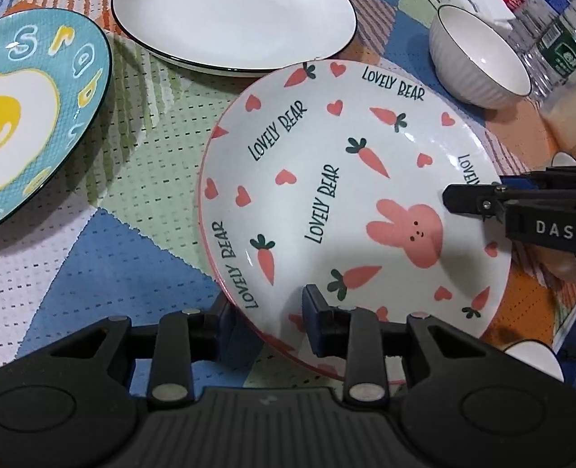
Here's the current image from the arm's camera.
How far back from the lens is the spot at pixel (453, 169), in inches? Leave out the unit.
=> 8.4
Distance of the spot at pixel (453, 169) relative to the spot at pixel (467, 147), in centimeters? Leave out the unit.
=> 1.9
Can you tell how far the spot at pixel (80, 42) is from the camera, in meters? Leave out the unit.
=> 0.178
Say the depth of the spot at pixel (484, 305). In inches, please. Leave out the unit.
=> 6.8
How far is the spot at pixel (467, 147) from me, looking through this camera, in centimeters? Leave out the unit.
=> 20.8
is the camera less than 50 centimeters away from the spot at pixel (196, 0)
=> Yes.
